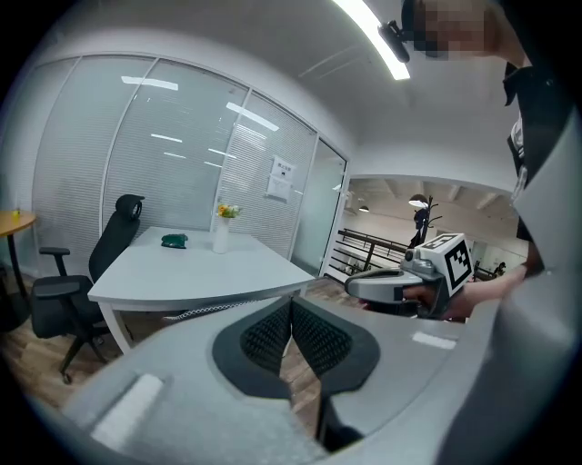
Is the spot at (x=226, y=123) at less than 70 cm from the camera? (yes/no)
=> no
The spot at (x=285, y=174): how much farther than the spot at (x=243, y=241)? Use centimetres. A rough figure will do. Answer in a sentence.
=> The difference in camera distance, the spot at (x=285, y=174) minus the spot at (x=243, y=241), is 44 cm.
Depth-wise, how much farther is the spot at (x=354, y=138) than the spot at (x=165, y=273)? Use centimetres. A rough figure will do. Answer in a sentence.
=> Subtracting the depth of the spot at (x=165, y=273) from that of the spot at (x=354, y=138) gives 198 cm.
What's the distance from my viewpoint to the spot at (x=191, y=234)? Use centimetres. A rough figure will do. Answer in a sentence.
=> In this image, the depth of the spot at (x=191, y=234) is roughly 103 cm.
Tell me how far into the scene the spot at (x=265, y=157) sits, measured from the camera. Use centimetres. A rough figure will do. Answer in a sentence.
=> The z-distance from the camera to the spot at (x=265, y=157) is 147 cm.
